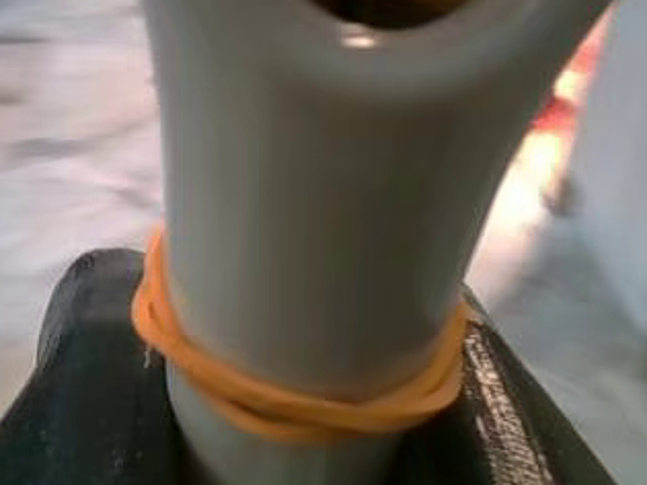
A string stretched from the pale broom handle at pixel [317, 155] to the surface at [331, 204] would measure 5 mm.
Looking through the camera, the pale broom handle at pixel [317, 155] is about 64 mm away.
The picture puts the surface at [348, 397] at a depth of 62 mm.
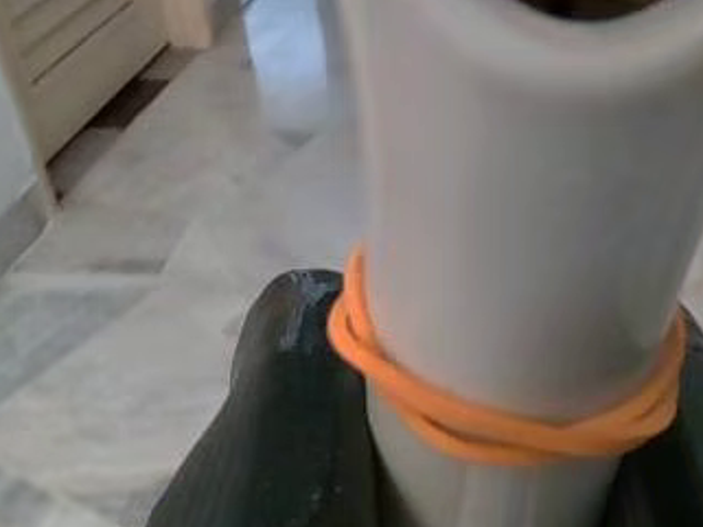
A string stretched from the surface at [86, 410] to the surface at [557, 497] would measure 1103 mm.
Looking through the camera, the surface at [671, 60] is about 65 mm away.
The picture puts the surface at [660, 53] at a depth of 65 mm.
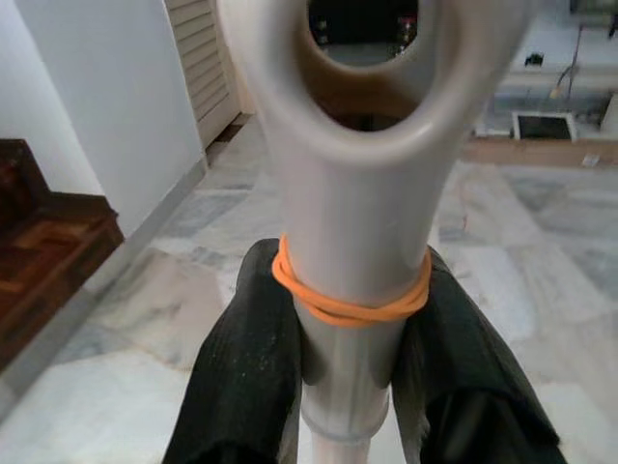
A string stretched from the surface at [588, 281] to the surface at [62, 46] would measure 1432 mm.
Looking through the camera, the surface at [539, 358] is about 876 mm away.
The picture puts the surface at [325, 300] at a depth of 62 mm.
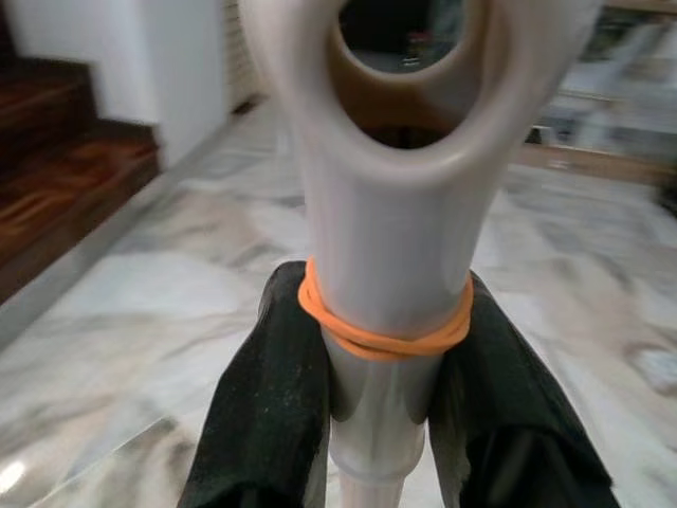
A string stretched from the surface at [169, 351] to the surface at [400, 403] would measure 967 mm.
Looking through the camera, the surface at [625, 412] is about 912 mm away.
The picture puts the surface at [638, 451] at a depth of 846 mm.
